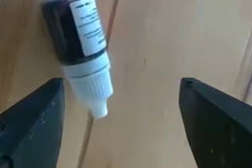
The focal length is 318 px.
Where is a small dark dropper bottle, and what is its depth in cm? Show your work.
Pixel: (77, 50)
Opposite edges: (60, 62), (107, 49)
Apparent size = √((107 - 60)² + (62 - 49)²) = 49 px
True size ≈ 1.8 cm
Depth = focal length · true size / apparent size = 318 · 1.8 / 49 = 11.7 cm
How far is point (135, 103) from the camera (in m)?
0.140
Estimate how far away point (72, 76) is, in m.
0.116
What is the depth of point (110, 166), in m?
0.140
